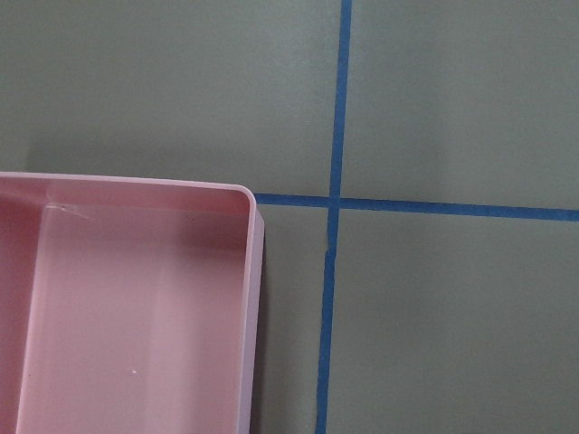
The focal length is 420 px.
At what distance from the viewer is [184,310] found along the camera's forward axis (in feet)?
1.291

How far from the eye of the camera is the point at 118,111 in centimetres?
42.4

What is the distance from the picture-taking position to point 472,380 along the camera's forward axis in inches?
14.57

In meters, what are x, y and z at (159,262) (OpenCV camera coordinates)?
(-0.125, 0.045, 0.400)

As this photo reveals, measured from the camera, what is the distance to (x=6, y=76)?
439 mm

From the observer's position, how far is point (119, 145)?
42.0 cm

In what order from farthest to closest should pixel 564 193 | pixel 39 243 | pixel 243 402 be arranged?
1. pixel 39 243
2. pixel 564 193
3. pixel 243 402

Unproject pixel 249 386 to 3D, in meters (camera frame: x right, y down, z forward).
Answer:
(-0.035, 0.143, 0.351)

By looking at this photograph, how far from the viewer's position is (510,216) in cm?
38.2

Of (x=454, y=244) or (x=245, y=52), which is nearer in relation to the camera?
(x=454, y=244)

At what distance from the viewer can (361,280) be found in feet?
1.269

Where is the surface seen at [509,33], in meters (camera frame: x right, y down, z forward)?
(0.210, -0.174, 0.399)

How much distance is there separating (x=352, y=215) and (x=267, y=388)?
177mm

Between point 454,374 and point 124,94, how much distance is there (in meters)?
0.415

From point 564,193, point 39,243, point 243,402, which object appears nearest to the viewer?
point 243,402

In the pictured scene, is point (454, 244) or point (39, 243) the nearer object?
point (454, 244)

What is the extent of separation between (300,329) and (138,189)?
0.189 m

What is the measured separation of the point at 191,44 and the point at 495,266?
364 millimetres

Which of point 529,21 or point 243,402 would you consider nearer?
point 243,402

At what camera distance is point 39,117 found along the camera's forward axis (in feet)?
1.413

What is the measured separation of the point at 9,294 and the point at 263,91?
305 mm

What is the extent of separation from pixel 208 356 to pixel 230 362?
0.82 inches

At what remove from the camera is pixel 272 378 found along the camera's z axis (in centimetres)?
38.4
